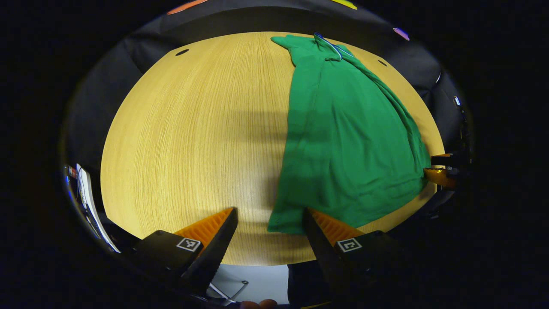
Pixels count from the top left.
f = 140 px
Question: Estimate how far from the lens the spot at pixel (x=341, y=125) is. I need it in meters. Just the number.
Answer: 0.176

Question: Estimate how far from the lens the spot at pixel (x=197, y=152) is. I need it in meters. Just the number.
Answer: 0.157

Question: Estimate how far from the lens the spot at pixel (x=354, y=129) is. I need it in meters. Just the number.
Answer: 0.176

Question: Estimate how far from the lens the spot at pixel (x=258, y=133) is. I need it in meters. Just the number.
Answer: 0.166

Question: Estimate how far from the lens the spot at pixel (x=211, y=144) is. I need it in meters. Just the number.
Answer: 0.160

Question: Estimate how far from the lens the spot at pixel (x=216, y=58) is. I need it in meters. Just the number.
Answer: 0.217

